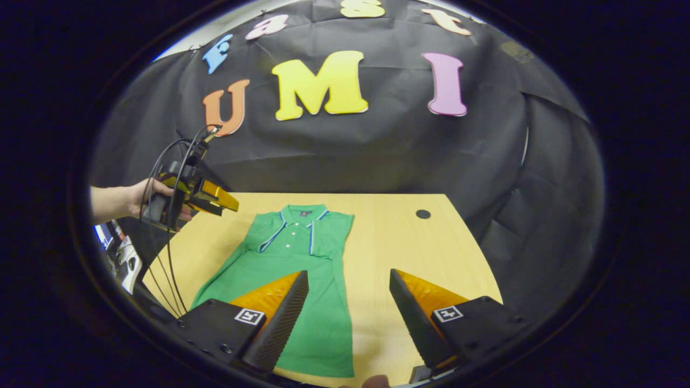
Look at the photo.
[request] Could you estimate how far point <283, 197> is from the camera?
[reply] approximately 70.8 cm
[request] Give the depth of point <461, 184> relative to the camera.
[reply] approximately 60.6 cm
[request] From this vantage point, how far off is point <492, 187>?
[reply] approximately 57.3 cm
